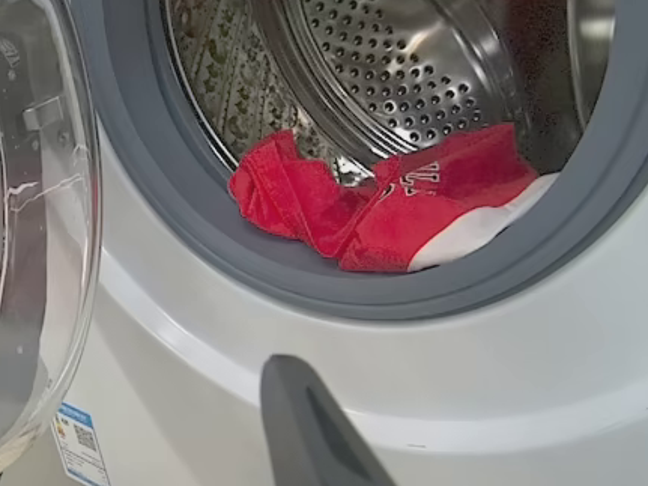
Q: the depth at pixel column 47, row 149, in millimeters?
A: roughly 298 millimeters
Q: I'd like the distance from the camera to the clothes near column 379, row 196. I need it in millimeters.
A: roughly 455 millimeters
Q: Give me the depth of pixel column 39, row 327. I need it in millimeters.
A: roughly 292 millimeters
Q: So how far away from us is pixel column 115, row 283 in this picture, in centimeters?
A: roughly 48.6 centimeters
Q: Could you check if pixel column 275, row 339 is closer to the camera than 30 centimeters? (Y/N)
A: N
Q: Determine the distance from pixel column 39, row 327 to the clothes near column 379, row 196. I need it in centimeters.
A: roughly 22.8 centimeters
